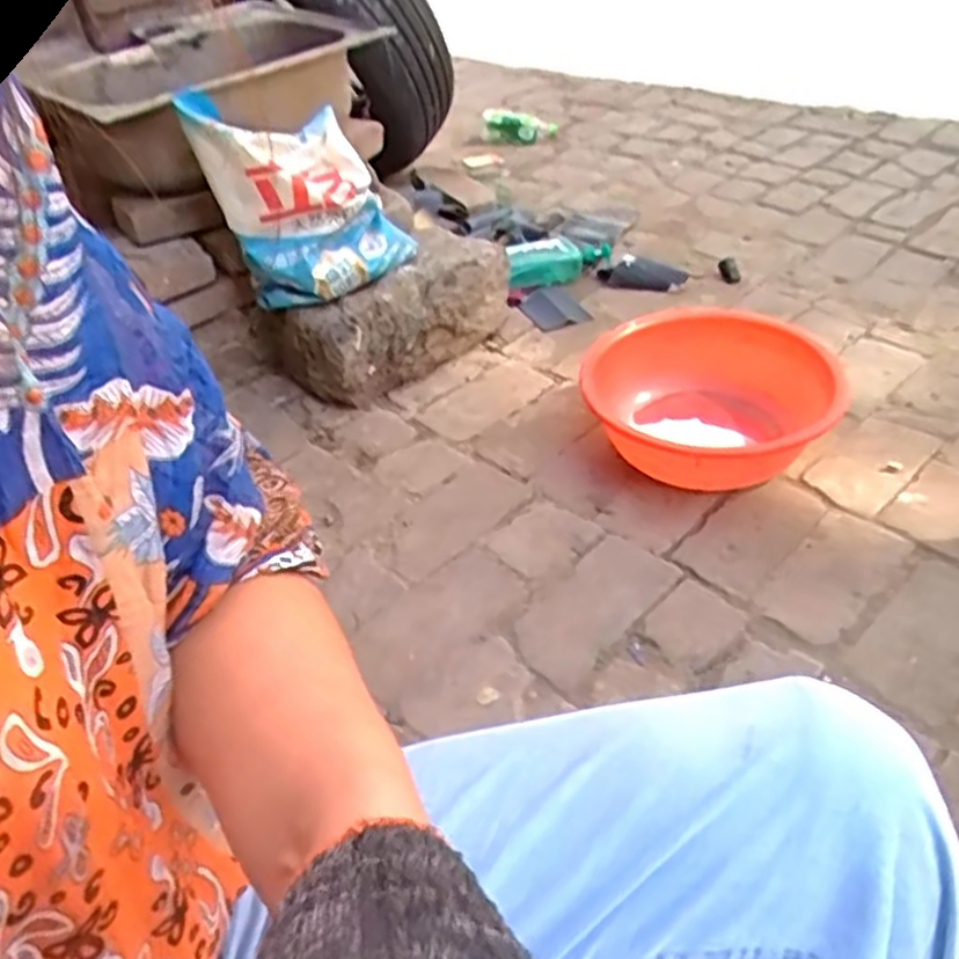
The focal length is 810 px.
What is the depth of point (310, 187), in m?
1.207
